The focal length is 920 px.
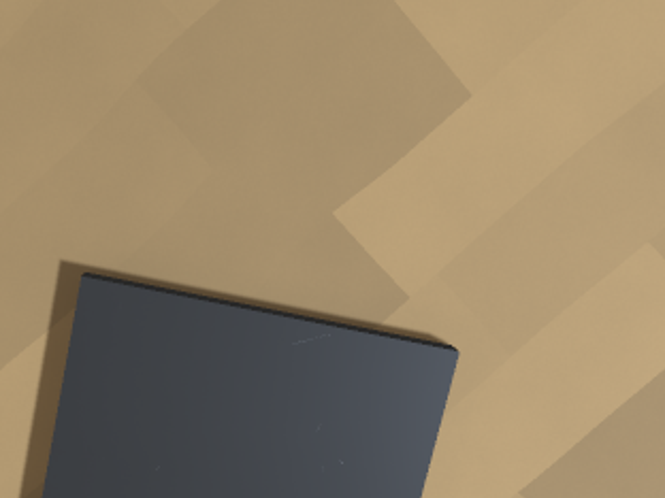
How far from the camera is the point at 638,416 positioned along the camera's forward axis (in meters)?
0.24

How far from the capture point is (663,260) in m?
0.23

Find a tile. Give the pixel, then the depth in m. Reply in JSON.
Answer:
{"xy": [233, 479], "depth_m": 0.220}

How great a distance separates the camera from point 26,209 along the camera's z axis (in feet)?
0.70

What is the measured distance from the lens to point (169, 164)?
216 millimetres

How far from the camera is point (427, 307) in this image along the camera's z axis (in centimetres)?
22.9
